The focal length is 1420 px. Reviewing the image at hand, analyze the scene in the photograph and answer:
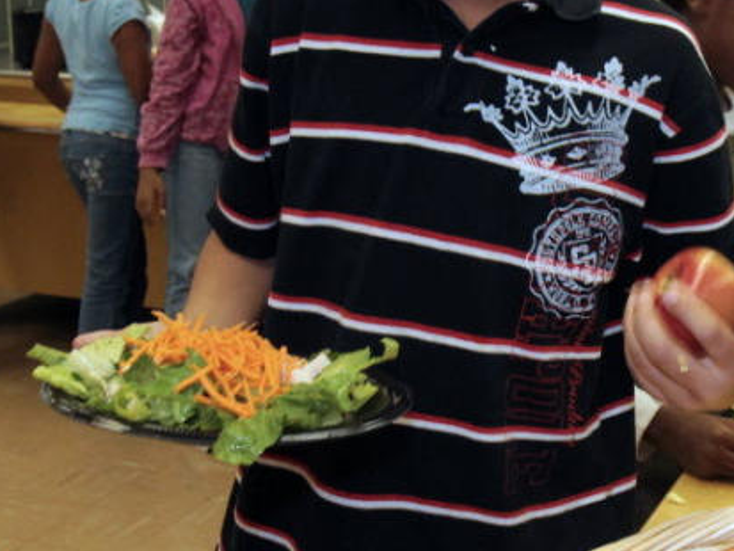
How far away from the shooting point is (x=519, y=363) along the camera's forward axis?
4.81ft

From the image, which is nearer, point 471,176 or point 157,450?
point 471,176

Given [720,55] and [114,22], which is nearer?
[720,55]

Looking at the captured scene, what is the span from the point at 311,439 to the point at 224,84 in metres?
3.55

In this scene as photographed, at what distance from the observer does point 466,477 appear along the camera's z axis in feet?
4.84

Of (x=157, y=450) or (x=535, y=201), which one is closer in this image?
(x=535, y=201)

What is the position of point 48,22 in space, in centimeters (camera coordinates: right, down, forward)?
(-117, -94, 528)

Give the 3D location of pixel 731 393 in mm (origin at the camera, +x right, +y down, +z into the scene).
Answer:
(337, 109, 1301)

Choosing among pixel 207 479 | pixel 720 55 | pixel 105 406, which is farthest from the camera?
pixel 207 479

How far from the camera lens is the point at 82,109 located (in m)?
5.13

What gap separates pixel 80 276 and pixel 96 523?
6.16 ft

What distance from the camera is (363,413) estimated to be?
4.34 ft

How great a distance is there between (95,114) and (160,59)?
0.51 m

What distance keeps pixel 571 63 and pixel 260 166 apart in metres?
0.38

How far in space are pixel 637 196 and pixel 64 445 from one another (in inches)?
145

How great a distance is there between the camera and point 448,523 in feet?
4.86

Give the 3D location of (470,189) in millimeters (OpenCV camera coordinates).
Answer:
(106, -89, 1455)

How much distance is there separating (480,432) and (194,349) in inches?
12.1

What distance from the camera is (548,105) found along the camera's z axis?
145 cm

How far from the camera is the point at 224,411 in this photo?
4.39 feet

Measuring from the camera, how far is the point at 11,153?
19.4 ft

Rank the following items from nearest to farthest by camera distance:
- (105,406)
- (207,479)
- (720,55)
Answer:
1. (105,406)
2. (720,55)
3. (207,479)

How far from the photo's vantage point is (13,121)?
5.83 m
